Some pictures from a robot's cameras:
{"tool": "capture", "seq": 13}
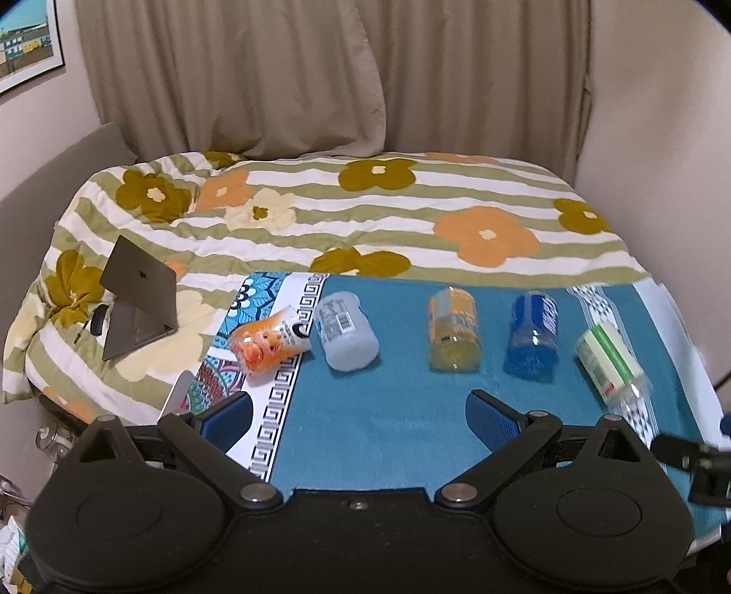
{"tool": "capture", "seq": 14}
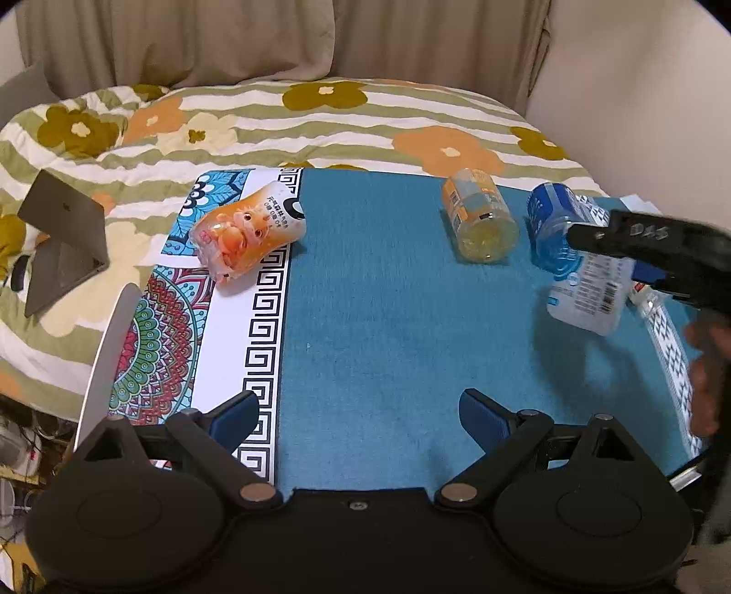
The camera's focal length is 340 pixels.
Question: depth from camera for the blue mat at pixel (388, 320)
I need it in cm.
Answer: 26.7 cm

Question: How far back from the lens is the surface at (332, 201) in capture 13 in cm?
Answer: 102.4 cm

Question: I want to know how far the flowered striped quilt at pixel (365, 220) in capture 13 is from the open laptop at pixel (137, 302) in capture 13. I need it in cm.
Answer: 63.4 cm

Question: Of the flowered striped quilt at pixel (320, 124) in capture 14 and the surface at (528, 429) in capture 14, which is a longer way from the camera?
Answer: the flowered striped quilt at pixel (320, 124) in capture 14

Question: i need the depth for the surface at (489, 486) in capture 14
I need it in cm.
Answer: 6.2 cm

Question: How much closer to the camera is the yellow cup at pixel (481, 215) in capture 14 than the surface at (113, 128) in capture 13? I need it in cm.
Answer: 83.8 cm

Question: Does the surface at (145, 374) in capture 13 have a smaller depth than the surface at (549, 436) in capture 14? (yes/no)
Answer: no

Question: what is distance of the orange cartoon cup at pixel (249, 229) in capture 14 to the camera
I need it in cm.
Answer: 24.3 cm

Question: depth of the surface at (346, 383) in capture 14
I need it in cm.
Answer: 23.6 cm

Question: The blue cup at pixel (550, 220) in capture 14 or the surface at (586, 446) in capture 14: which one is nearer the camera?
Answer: the surface at (586, 446) in capture 14

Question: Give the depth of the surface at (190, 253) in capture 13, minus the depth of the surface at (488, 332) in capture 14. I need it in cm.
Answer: 64.4 cm

